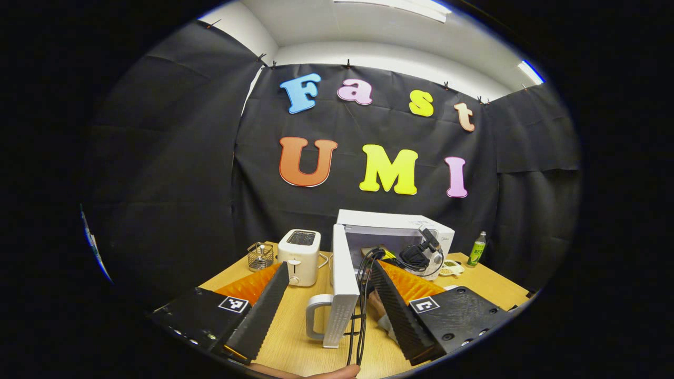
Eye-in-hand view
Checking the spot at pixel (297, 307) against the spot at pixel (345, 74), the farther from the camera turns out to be the spot at pixel (345, 74).
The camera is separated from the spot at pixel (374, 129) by 36.7 inches.
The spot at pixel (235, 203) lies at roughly 35.0 inches from the camera.
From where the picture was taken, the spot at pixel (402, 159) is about 36.4 inches away.
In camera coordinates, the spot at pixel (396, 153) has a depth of 36.6 inches.
